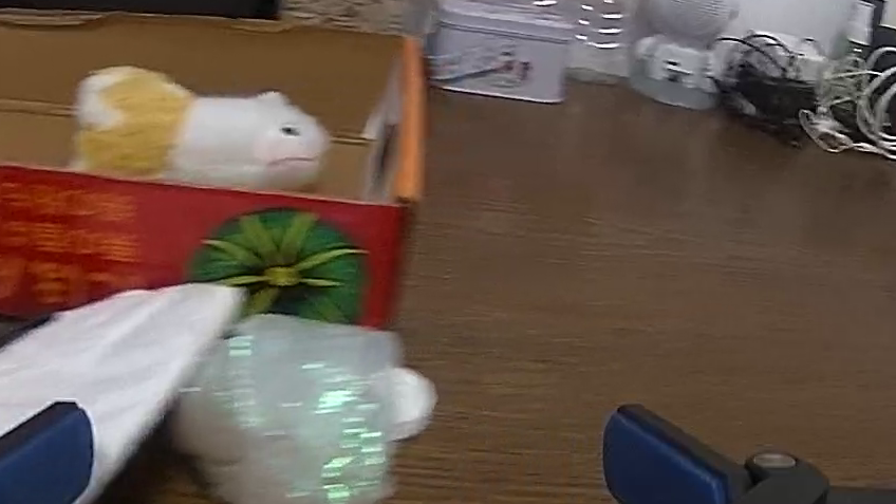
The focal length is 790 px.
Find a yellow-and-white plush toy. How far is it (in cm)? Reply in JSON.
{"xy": [141, 123], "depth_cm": 34.4}
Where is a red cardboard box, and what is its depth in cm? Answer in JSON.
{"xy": [12, 231], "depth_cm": 25.6}
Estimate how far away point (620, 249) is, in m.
0.391
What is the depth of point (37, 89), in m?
0.476
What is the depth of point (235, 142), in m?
0.355
